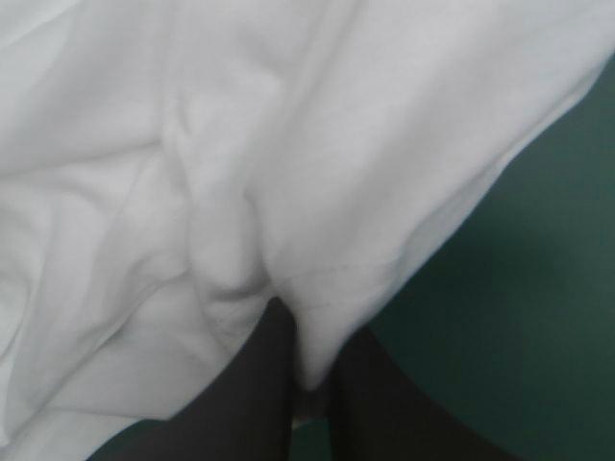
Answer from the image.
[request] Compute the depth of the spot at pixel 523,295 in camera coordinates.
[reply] ~136 mm.
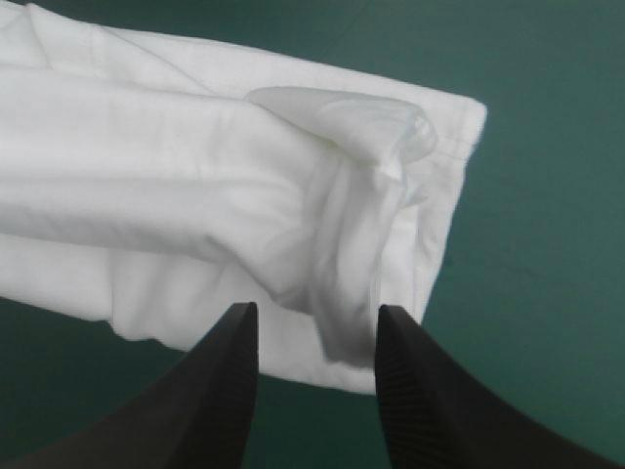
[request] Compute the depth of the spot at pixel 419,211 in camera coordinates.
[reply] ~207 mm.
